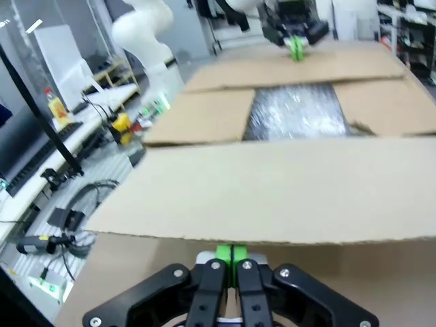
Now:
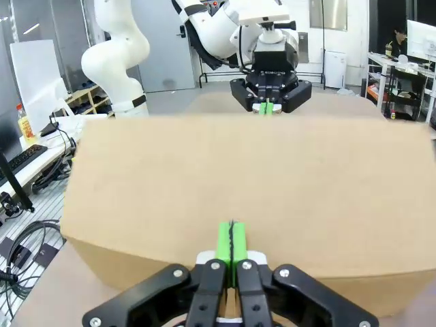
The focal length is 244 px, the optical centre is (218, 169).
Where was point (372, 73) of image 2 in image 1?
[383, 25]
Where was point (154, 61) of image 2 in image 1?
[166, 35]
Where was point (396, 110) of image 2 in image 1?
[411, 60]
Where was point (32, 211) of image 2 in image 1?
[81, 176]
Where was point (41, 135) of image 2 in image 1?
[74, 114]
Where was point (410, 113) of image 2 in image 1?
[424, 63]
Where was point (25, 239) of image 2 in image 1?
[77, 203]
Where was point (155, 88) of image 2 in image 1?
hidden
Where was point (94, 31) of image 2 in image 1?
[101, 16]
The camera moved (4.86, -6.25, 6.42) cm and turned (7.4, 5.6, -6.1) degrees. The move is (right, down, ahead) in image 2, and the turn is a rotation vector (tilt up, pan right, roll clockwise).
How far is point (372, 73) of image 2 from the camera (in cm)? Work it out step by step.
Match in image 1: (383, 25)
Lens distortion: too large to triangulate
Estimated depth ≈ 243.8 cm
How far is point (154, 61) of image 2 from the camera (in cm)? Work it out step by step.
Match in image 1: (166, 35)
Lens distortion: too large to triangulate
Estimated depth ≈ 354.7 cm
